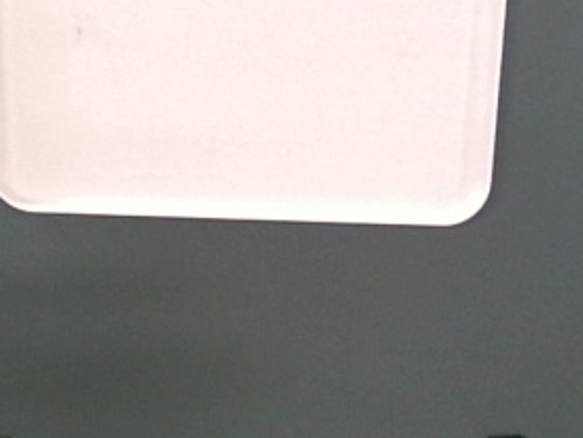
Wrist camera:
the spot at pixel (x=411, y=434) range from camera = 65 cm
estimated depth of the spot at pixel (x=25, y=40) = 57 cm
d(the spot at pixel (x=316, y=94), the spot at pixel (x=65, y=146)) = 19 cm
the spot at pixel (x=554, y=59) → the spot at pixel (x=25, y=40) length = 38 cm
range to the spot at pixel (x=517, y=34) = 57 cm
